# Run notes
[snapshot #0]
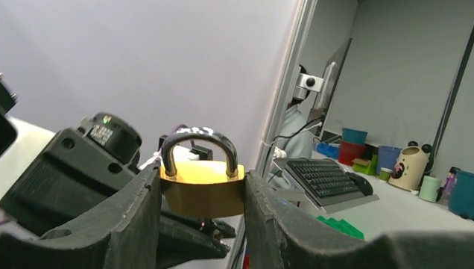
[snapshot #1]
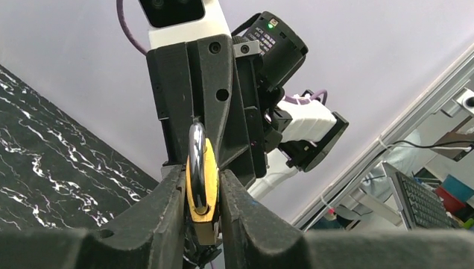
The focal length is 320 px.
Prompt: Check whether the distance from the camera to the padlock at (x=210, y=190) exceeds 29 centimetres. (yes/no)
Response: no

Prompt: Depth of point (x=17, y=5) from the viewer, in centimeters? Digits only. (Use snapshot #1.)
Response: 80

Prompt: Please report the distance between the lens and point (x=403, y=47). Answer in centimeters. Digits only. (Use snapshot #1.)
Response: 77

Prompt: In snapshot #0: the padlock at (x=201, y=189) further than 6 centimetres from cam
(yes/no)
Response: yes

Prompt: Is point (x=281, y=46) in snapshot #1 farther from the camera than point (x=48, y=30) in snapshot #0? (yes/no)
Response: no

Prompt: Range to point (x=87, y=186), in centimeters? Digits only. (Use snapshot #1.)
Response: 68

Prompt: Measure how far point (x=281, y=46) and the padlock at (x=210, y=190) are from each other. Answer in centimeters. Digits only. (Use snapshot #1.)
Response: 20

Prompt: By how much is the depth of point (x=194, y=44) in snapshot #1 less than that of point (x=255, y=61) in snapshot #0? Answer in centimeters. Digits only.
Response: 65

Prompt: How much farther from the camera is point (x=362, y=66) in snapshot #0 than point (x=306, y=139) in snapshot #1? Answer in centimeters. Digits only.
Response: 309

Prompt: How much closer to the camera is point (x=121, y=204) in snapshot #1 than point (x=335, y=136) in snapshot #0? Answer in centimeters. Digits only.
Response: 301

